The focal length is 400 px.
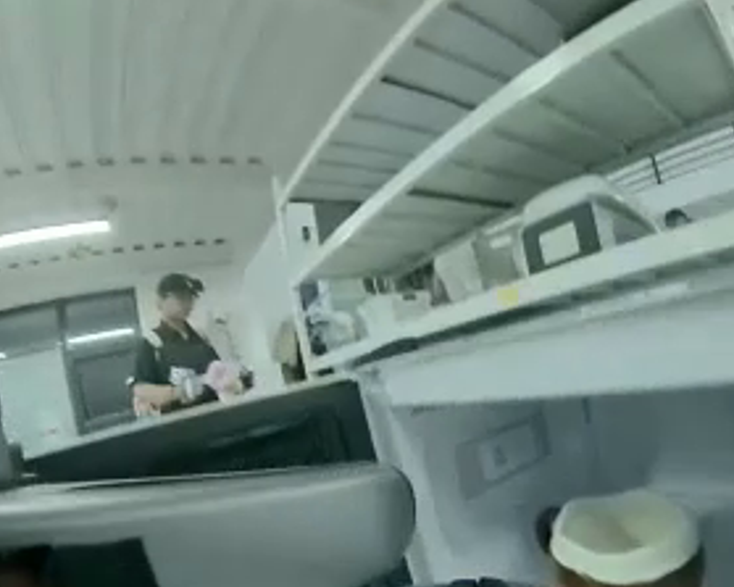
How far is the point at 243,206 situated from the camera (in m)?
4.20

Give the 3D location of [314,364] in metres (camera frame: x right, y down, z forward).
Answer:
(-0.252, 0.324, 1.896)

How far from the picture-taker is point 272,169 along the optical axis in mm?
3756

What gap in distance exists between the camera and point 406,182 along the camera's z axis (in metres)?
1.16

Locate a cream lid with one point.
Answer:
(622, 548)

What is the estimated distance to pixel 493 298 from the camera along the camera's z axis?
88.6 centimetres

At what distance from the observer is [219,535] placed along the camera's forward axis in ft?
0.19

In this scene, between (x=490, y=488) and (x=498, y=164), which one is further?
(x=498, y=164)

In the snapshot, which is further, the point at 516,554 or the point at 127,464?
the point at 516,554

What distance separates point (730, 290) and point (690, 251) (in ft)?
1.87

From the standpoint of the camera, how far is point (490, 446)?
1.149 feet

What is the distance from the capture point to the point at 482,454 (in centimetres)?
34.4

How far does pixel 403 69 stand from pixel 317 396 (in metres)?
1.30

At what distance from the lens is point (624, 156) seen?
110.2cm

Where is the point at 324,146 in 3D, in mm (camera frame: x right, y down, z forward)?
(-183, -597, 1683)

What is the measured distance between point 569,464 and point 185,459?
1.234ft

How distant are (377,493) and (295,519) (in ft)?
0.06

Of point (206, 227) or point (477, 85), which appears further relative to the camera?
point (206, 227)
